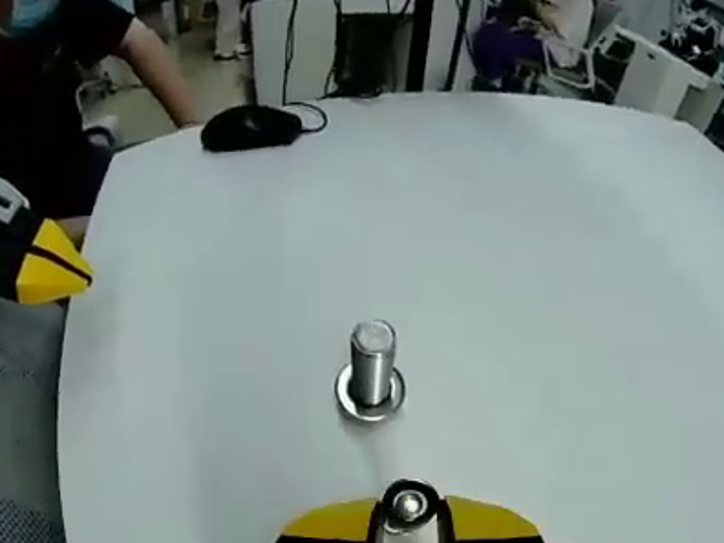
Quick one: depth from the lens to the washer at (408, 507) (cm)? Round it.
11

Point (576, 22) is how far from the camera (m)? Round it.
1.62

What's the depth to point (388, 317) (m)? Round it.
0.24

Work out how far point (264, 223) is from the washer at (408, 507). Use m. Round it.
0.24

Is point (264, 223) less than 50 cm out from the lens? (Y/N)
Y

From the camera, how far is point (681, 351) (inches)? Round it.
9

